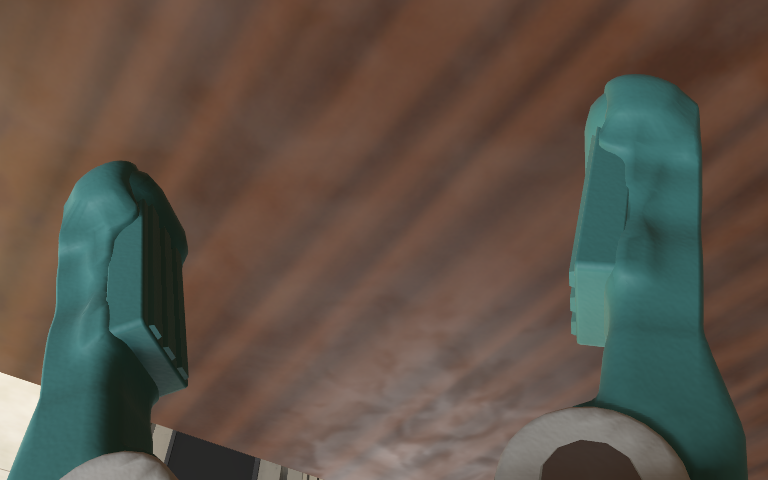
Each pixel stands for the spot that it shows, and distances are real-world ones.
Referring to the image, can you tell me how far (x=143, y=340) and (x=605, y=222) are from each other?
6.5 centimetres

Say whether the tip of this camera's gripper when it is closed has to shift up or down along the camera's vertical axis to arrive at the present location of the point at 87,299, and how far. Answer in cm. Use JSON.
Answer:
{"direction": "down", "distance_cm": 2.1}

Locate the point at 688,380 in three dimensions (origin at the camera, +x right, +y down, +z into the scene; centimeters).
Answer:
(3.1, 1.5, 7.1)

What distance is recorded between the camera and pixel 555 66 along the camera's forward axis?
0.264 m

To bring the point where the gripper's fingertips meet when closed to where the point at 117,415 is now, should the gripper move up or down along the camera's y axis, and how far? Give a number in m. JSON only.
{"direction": "down", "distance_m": 0.035}

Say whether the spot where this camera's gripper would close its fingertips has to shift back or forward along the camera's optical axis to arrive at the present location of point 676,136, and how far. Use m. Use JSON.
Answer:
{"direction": "back", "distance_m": 0.025}

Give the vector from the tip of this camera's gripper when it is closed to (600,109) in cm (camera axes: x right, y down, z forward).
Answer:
(3.5, -0.7, -1.8)

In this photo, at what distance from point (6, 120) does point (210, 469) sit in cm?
56.5

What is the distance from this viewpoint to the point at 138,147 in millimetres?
293

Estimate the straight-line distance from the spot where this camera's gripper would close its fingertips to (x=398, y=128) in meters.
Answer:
0.165

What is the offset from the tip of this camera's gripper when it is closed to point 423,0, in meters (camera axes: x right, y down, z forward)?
(0.016, -0.073, 0.125)

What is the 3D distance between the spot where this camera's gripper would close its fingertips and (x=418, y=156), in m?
0.173

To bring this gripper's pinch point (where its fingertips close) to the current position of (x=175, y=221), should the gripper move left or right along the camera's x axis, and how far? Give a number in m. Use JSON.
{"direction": "left", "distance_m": 0.035}

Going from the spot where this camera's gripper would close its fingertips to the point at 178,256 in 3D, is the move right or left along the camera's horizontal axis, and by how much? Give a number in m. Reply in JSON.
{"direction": "left", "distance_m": 0.035}

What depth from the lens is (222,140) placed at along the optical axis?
0.951ft

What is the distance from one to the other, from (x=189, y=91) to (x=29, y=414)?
1.980 metres

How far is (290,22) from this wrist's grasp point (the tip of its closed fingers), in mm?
151

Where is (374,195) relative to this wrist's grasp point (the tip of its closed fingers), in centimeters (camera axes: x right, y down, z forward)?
(-0.2, -0.7, 18.6)

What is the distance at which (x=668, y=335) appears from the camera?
0.076 meters

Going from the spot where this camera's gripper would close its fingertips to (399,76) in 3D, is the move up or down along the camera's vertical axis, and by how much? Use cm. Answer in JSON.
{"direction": "up", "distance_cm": 5.1}
